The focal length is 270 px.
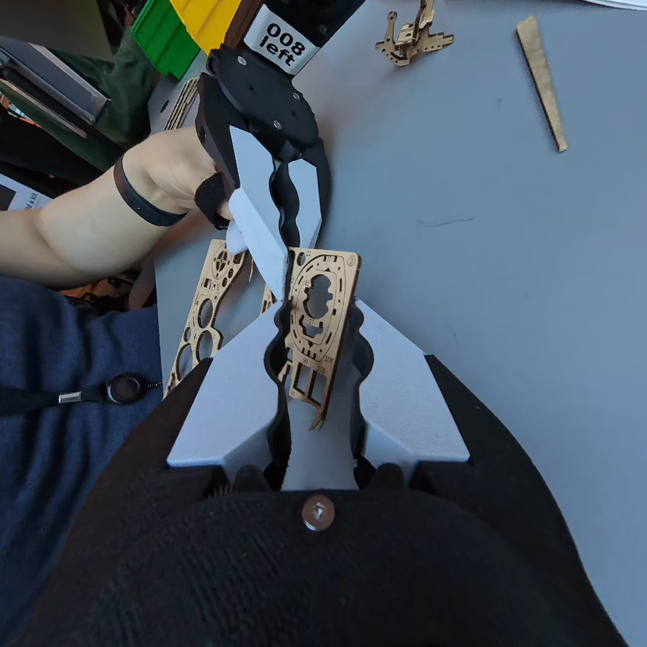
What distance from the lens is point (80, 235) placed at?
299mm

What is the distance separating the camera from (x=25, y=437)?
21.4 centimetres

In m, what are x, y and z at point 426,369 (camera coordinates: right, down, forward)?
(0.033, 0.015, 0.088)

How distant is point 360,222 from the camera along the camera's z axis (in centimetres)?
17.9

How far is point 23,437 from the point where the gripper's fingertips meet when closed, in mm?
263

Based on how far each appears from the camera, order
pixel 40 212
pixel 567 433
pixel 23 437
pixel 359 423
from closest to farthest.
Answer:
pixel 359 423 → pixel 567 433 → pixel 23 437 → pixel 40 212

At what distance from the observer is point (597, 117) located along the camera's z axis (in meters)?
0.119

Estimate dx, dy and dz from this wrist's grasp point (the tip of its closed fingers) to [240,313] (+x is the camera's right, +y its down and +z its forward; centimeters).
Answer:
(-6.7, 0.5, 7.0)

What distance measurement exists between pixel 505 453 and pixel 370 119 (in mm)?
231

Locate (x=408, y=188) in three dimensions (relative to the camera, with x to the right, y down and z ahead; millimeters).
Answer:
(52, -82, 165)

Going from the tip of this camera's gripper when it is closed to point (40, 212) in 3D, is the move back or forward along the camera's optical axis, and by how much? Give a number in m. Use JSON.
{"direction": "forward", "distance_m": 0.159}

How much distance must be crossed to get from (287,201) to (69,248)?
29.6cm

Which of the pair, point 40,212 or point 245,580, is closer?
point 245,580

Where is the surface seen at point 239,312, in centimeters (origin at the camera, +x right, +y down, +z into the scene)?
(-6.9, -0.9, 22.5)

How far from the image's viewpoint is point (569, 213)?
0.374 feet

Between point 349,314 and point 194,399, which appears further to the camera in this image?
point 349,314

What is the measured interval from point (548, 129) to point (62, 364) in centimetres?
39.5

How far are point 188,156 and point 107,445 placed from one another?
26.3cm

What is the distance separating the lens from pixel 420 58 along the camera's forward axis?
193 mm

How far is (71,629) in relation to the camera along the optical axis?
0.038m

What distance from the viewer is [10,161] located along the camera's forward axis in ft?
2.725

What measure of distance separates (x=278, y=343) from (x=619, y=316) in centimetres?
12.3

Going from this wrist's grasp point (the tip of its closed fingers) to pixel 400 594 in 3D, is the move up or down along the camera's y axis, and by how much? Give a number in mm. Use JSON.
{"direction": "down", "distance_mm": 54}

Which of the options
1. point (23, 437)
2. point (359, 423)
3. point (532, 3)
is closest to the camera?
point (359, 423)

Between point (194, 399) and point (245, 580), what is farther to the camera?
point (194, 399)

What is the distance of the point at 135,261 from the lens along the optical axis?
34.6 cm

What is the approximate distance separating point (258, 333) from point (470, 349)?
0.092 metres
